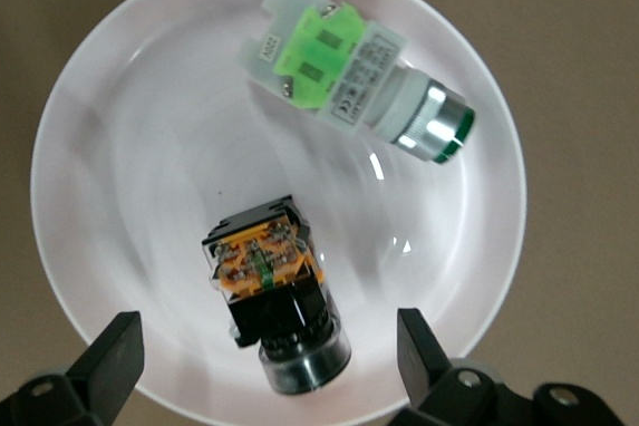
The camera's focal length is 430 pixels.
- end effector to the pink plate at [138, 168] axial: 2.0 cm
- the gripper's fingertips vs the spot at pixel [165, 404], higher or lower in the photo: higher
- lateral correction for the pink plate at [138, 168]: left
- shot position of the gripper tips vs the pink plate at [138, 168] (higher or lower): lower
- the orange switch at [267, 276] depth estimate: 15.5 cm
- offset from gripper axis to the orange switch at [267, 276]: left by 0.0 cm / up by 1.9 cm
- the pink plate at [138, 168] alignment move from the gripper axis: left by 5.4 cm / up by 5.4 cm
